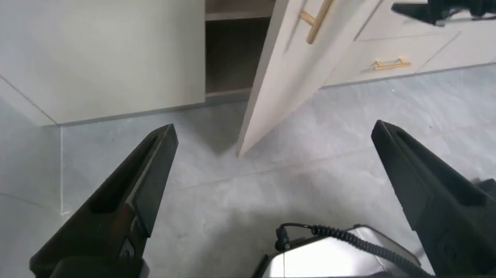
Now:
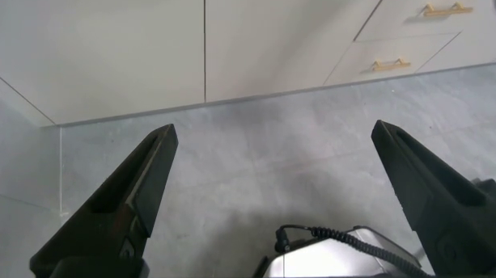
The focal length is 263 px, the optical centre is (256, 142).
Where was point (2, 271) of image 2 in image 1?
[3, 269]
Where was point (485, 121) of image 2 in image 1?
[485, 121]
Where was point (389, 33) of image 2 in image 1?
[389, 32]
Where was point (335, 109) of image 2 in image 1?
[335, 109]
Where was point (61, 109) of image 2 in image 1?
[61, 108]
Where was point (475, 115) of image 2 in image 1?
[475, 114]
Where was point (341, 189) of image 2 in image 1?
[342, 188]
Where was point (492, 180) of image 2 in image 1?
[492, 180]
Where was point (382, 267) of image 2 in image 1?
[382, 266]
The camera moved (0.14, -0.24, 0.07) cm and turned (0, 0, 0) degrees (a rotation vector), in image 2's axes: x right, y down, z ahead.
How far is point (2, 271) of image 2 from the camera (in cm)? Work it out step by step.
Match in image 1: (3, 269)
Lens distortion: small
Corrected for the turn = (3, 269) rotated by (0, 0, 0) degrees = (3, 269)
Disparity in y = 269 − 271 = -2 px, too small to triangulate
Depth by eye ≈ 52.0 cm
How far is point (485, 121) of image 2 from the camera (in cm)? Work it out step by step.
Match in image 1: (485, 121)
Lens distortion: small
Corrected for the turn = (485, 121) rotated by (0, 0, 0) degrees = (485, 121)
Disparity in x = 485 − 485 = 0 px, too small to triangulate
Depth by eye ≈ 116.9 cm
